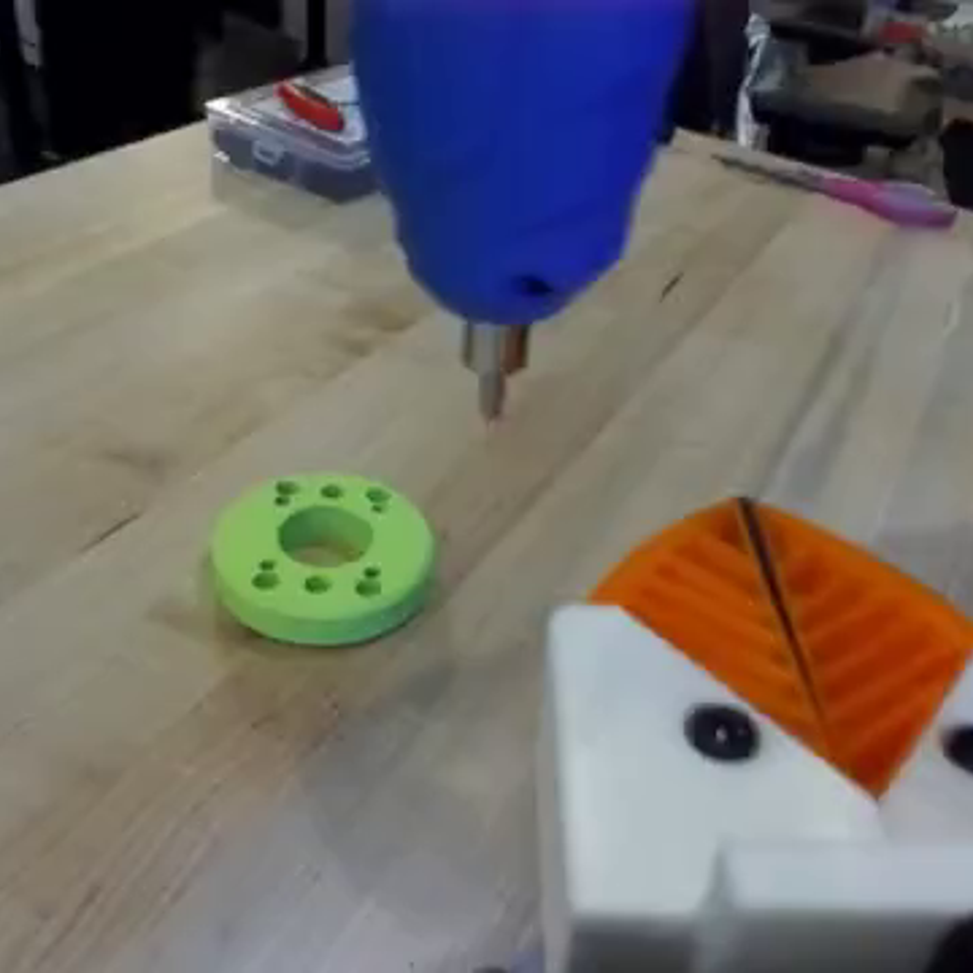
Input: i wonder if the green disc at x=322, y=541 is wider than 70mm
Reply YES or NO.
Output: YES.
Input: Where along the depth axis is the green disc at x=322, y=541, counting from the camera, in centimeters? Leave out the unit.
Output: 41.7
